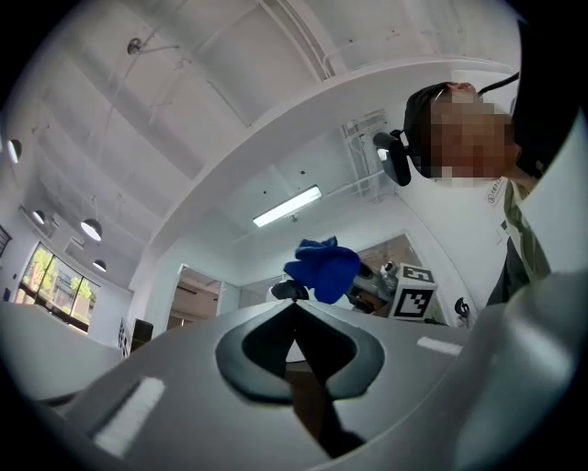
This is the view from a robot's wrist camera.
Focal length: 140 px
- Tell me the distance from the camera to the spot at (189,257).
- ~2.385 m
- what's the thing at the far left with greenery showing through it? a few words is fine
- a window
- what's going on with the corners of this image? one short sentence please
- they're dark because of the round fisheye-style view.
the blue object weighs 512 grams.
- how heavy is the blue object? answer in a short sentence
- the blue object weighs 512 grams.
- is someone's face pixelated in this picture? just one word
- yes
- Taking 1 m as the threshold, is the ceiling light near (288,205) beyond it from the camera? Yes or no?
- yes
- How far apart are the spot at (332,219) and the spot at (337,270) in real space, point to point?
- ~2.890 m
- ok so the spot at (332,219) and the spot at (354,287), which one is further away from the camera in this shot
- the spot at (332,219)
